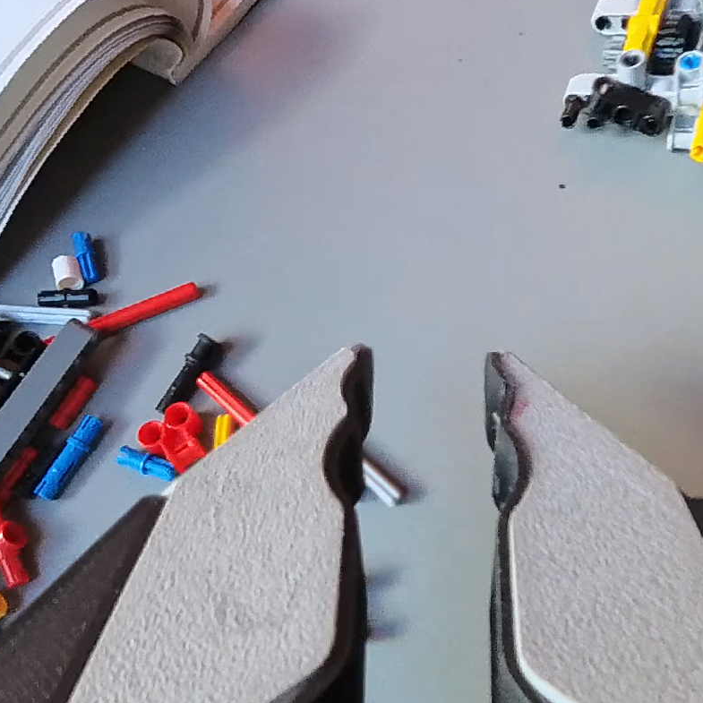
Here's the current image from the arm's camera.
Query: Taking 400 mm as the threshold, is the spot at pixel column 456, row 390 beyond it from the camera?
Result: No.
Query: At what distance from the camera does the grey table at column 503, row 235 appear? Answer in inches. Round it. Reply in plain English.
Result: The distance from the camera to the grey table at column 503, row 235 is 8 in.
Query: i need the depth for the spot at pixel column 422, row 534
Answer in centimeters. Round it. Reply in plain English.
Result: Measured from the camera, the spot at pixel column 422, row 534 is 17 cm away.
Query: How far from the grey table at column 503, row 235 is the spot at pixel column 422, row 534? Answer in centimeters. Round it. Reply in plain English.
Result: The spot at pixel column 422, row 534 and the grey table at column 503, row 235 sit about 9 cm from each other.
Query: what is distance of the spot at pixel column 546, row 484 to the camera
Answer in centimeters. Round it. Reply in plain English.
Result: The spot at pixel column 546, row 484 sits 9 cm from the camera.
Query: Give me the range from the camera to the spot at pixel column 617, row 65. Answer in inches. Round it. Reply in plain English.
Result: The estimated depth of the spot at pixel column 617, row 65 from the camera is 8 in.
